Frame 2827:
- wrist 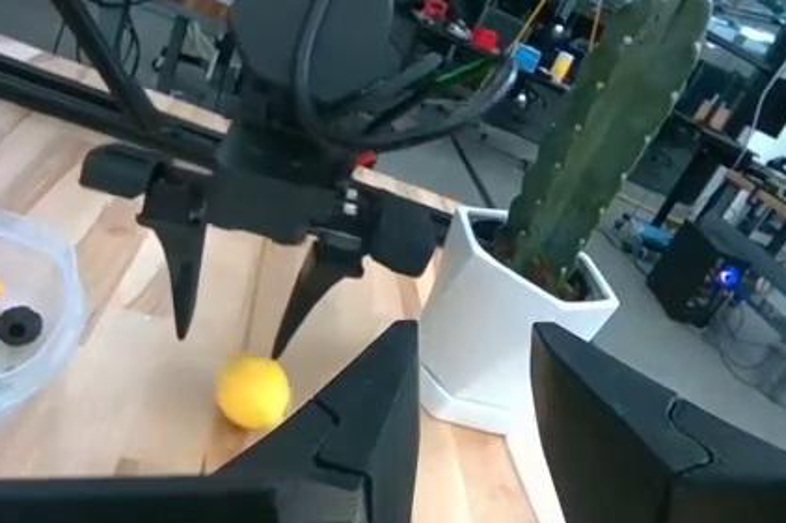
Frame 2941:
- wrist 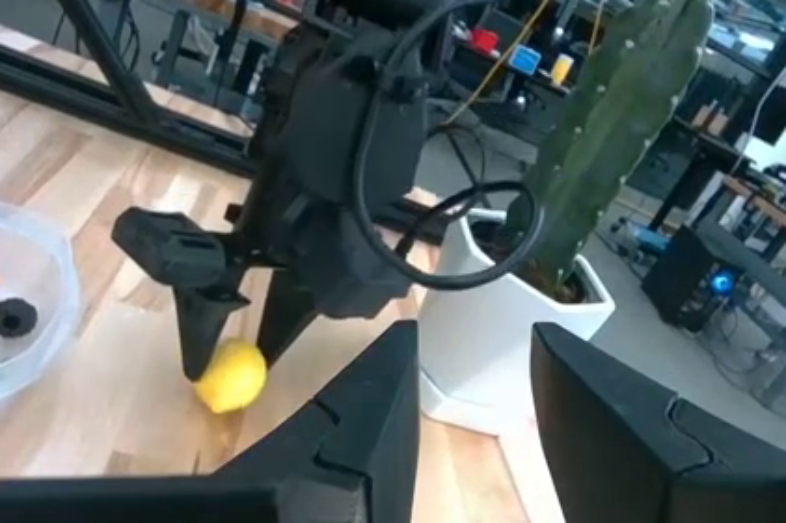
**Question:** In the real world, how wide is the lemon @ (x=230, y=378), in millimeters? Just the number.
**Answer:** 45

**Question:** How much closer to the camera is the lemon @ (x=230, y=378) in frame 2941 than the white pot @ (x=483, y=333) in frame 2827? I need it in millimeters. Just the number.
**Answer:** 85

